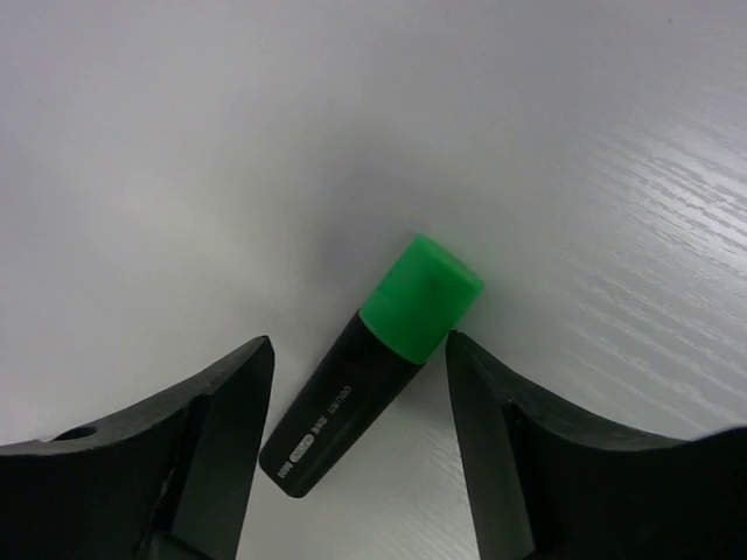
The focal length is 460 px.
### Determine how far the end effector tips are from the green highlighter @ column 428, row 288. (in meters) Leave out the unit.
0.03

